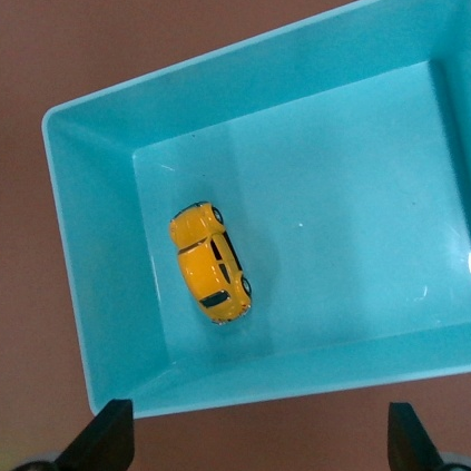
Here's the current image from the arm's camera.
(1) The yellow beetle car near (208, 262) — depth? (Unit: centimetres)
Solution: roughly 35.6 centimetres
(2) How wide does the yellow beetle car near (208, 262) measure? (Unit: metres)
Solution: roughly 0.048 metres
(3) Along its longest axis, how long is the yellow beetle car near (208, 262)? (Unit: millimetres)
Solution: roughly 106 millimetres
